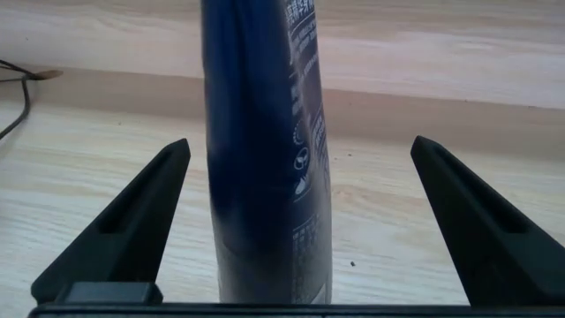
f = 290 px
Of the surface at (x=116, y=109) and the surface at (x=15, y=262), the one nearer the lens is the surface at (x=15, y=262).
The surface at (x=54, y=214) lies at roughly 230 mm from the camera.
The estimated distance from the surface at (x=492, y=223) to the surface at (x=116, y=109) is 422 mm.
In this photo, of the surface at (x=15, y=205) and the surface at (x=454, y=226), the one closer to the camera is the surface at (x=454, y=226).
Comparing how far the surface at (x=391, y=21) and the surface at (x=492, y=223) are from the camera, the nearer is the surface at (x=492, y=223).
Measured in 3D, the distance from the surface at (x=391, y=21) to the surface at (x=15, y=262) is 393 mm.
